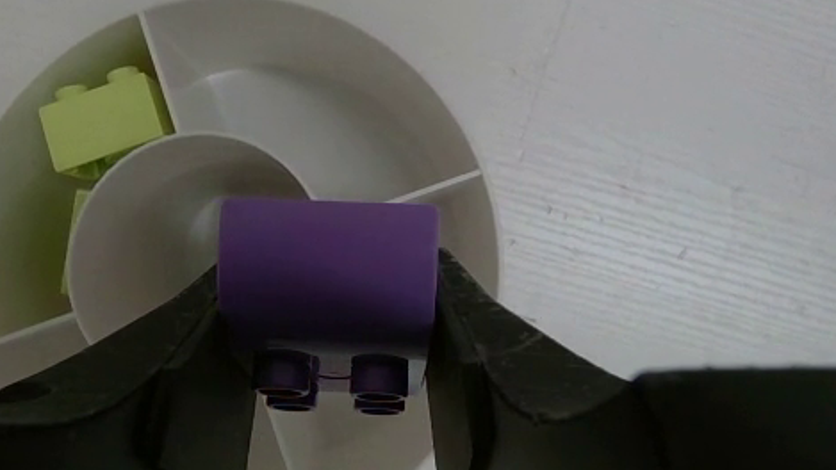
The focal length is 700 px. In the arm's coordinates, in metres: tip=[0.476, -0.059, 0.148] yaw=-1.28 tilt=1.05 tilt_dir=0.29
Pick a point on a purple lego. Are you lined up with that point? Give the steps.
Purple lego: at (323, 280)
Going straight down, the gripper lands at: (339, 260)
Gap right in the image ≈ -0.001 m
Gap up in the image ≈ -0.006 m
Image right, in the arm's axes = (cos(yaw), sin(yaw)) = (cos(-1.28), sin(-1.28)) = (0.287, -0.958)
Image up, in the arm's axes = (-sin(yaw), cos(yaw)) = (0.958, 0.287)
Move = gap right × image right + gap up × image up = -0.001 × (0.287, -0.958) + (-0.006) × (0.958, 0.287) = (-0.006, -0.001) m
Goal = tip + move = (0.476, -0.059) + (-0.006, -0.001) = (0.470, -0.060) m
Length of the move = √((-0.006)² + (-0.001)²) = 0.006 m
Lined up (within 0.02 m)? 0.006 < 0.02, so yes
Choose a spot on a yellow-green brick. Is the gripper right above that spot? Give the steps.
Yellow-green brick: at (95, 125)
Going straight down, the gripper lands at: (339, 260)
Gap right in the image ≈ -0.070 m
Gap up in the image ≈ 0.040 m
Image right, in the arm's axes = (cos(yaw), sin(yaw)) = (cos(-1.28), sin(-1.28)) = (0.287, -0.958)
Image up, in the arm's axes = (-sin(yaw), cos(yaw)) = (0.958, 0.287)
Move = gap right × image right + gap up × image up = -0.070 × (0.287, -0.958) + 0.040 × (0.958, 0.287) = (0.018, 0.079) m
Goal = tip + move = (0.476, -0.059) + (0.018, 0.079) = (0.494, 0.020) m
Length of the move = √(0.018² + 0.079²) = 0.081 m
Lined up (within 0.02 m)? 0.081 ≥ 0.02, so no
